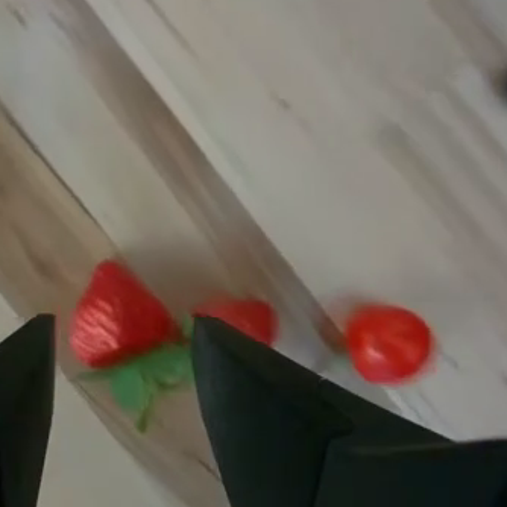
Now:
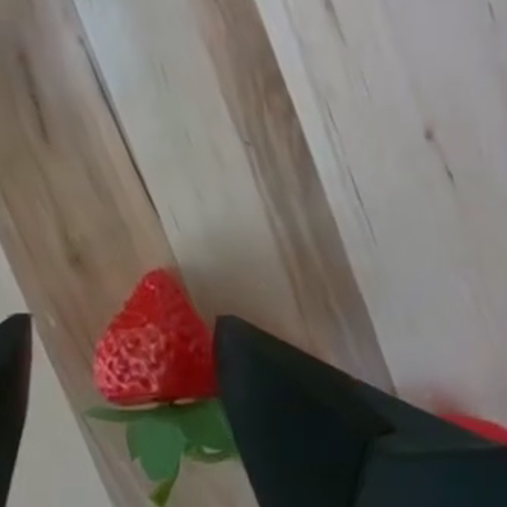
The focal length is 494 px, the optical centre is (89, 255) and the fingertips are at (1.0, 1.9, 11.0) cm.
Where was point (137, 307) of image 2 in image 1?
[94, 291]
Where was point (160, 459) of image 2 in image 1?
[135, 395]
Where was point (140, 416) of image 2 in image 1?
[113, 368]
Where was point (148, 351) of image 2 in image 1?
[104, 318]
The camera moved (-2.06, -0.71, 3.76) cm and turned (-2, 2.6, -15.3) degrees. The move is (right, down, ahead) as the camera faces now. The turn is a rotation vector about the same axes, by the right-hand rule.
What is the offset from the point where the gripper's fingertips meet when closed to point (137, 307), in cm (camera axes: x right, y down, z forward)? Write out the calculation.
Match in image 1: (94, 291)
Lens distortion: small
With the camera's turn undone = (94, 291) rotated by (2, -2.6, 15.3) degrees = (64, 271)
Parallax in x = 64 - 137 = -73 px
Pixels from centre = 64 - 89 = -25 px
Depth = (focal length * move right - pixels from centre * move ahead) / parallax = (494 * (-2.06) - (-25) * 3.76) / (-73) = (-1017.64 - (-94)) / (-73) = -923.64 / (-73) = 12.7 cm
Right of the camera = (x - centre x) * depth / focal length = (137 - 89) * 12.7 / 494 = 1.2 cm
Down from the camera = (y - centre y) * depth / focal length = (307 - 255) * 12.7 / 494 = 1.3 cm
From the fingertips = (right, down, depth) - fingertips = (1.2, 1.3, 12.7) - (1.0, 1.9, 11.0) = (0.2, -0.6, 1.7) cm
Is that point where the fingertips would close? no
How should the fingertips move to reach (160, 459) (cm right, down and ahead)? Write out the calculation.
Match in image 1: (135, 395)
Lens distortion: small
With the camera's turn undone = (135, 395) rotated by (2, -2.6, 15.3) degrees = (77, 381)
Parallax in x = 77 - 160 = -83 px
Pixels from centre = 77 - 89 = -12 px
Depth = (focal length * move right - pixels from centre * move ahead) / parallax = (494 * (-2.06) - (-12) * 3.76) / (-83) = (-1017.64 - (-45.12)) / (-83) = -972.52 / (-83) = 11.7 cm
Right of the camera = (x - centre x) * depth / focal length = (160 - 89) * 11.7 / 494 = 1.7 cm
Down from the camera = (y - centre y) * depth / focal length = (459 - 255) * 11.7 / 494 = 4.8 cm
From the fingertips = (right, down, depth) - fingertips = (1.7, 4.8, 11.7) - (1.0, 1.9, 11.0) = (0.7, 2.9, 0.7) cm
Is that point where the fingertips would close? no
